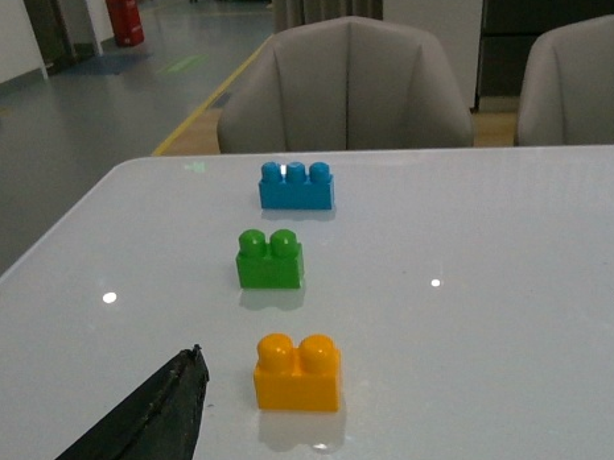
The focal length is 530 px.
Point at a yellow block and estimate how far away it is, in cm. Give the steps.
Location: (297, 371)
Edges: (254, 373), (340, 373)
Size in the image = 340 - 254 = 86 px
Physical size ≈ 6.5 cm
Distance = focal length × physical size / size in the image = 530 × 6.5 / 86 = 40.1 cm
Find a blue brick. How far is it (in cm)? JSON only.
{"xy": [297, 183], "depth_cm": 68.5}
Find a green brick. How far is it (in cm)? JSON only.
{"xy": [270, 261], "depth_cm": 53.4}
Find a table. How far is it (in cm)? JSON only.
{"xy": [501, 237], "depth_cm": 63.8}
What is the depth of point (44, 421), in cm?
41.8
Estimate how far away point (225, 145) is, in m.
0.982
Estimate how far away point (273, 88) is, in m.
0.993
